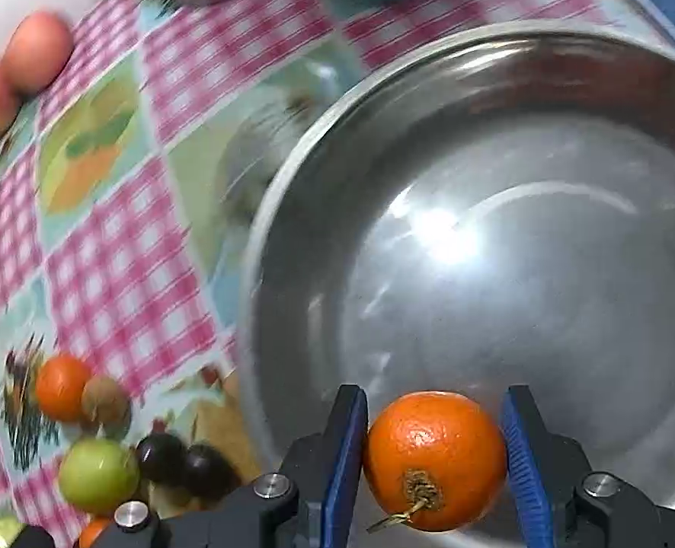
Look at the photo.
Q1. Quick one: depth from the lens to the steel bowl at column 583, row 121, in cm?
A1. 16.9 cm

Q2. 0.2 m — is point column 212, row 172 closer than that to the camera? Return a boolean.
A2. false

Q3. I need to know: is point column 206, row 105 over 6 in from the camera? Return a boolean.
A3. true

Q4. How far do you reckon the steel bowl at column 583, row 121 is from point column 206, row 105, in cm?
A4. 20.1 cm

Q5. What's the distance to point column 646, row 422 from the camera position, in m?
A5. 0.140 m

